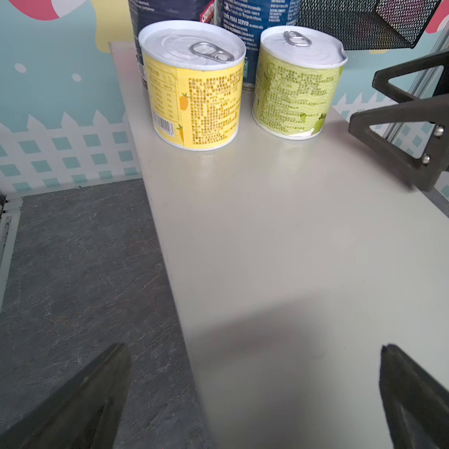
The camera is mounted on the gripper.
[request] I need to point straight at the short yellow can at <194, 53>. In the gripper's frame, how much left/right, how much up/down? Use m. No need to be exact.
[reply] Aligning the claw with the short yellow can at <194, 53> in the gripper's own frame takes 0.04 m to the left and 0.10 m up.
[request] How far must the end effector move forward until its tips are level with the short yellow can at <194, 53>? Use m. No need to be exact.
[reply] Looks like 0.14 m.
